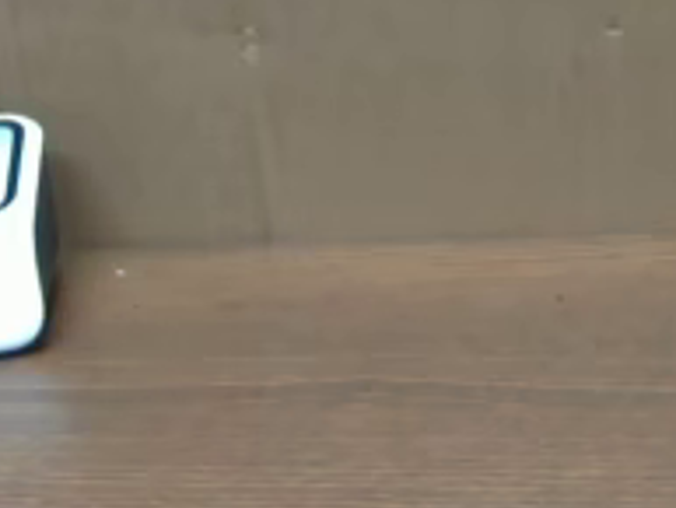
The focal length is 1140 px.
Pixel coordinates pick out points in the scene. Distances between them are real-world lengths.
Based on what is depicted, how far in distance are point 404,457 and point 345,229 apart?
22.5 cm

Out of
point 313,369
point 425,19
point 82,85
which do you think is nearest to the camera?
point 313,369

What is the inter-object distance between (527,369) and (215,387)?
5.55 inches

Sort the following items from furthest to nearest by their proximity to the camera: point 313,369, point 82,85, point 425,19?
point 82,85 → point 425,19 → point 313,369

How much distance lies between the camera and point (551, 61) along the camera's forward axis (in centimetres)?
59.2

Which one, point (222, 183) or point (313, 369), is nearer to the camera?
point (313, 369)

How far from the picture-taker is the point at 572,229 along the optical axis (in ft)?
2.06

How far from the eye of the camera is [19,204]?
565 mm

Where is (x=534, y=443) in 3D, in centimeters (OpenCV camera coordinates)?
(7.9, 7.6, 45.0)

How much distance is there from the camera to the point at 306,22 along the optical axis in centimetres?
60.9

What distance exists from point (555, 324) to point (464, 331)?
0.144 feet

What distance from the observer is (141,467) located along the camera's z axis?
1.529ft

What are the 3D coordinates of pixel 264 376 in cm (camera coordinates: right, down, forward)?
(-3.3, 5.6, 52.6)

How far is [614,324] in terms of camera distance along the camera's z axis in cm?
53.6

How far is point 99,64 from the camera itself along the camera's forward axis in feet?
2.11

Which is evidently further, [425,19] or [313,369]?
[425,19]

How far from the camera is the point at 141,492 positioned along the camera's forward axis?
17.73 inches

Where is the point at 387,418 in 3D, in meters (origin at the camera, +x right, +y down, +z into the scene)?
(0.022, 0.070, 0.479)

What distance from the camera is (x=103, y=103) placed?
2.138 ft

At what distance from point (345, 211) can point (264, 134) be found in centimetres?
6.3

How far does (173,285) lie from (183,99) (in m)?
0.10

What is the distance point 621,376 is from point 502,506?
0.346ft

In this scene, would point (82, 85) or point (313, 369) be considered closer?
point (313, 369)
